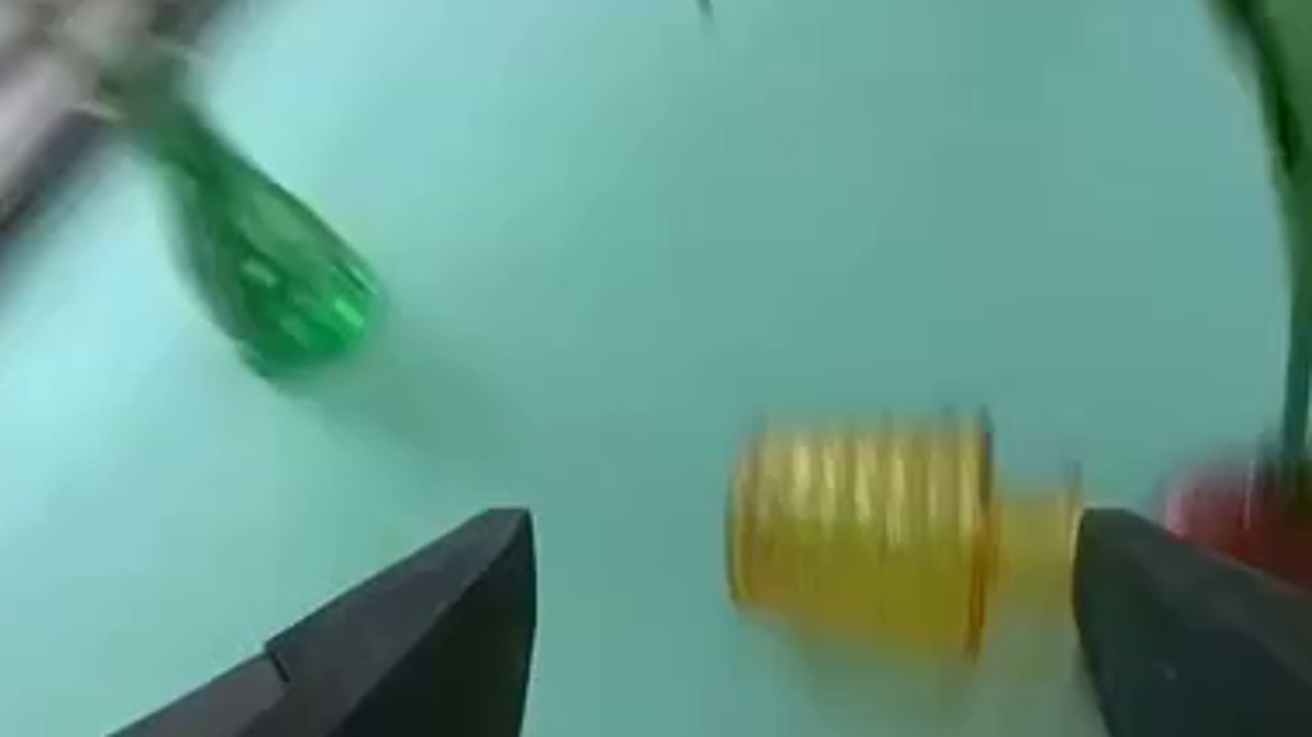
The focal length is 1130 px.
Query: To push the yellow vase at x=891, y=548 off the nearer of the photo's left and right edges, which side of it do I poke, right or left?
Result: Left
Query: To slide the yellow vase at x=891, y=548 toward the green vase at x=282, y=278, which way should I push it, left or right, from the camera's view?
Result: Left
Query: After turning the picture upside down, would the yellow vase at x=891, y=548 end up nearer the top edge than the green vase at x=282, y=278?
Result: Yes
